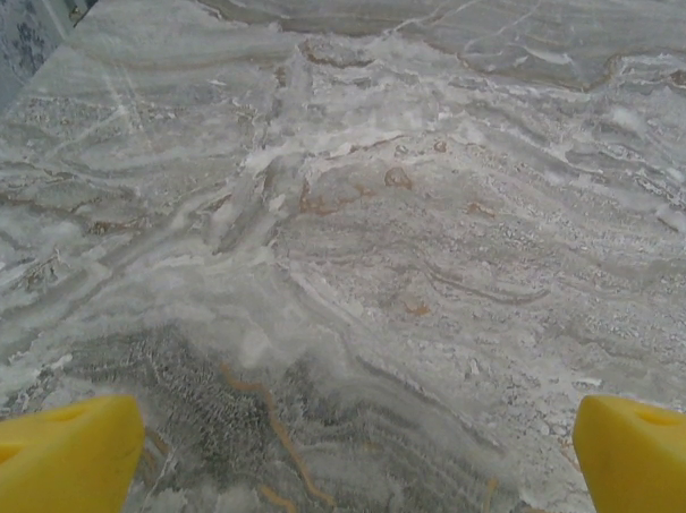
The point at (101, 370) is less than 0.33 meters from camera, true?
yep
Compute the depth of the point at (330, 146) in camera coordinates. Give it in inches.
approximately 9.5 inches
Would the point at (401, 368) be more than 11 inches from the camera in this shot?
nope
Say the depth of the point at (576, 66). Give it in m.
approximately 0.281 meters
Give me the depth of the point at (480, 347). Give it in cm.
approximately 16.9 centimeters
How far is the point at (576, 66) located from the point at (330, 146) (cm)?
approximately 17.4 centimeters
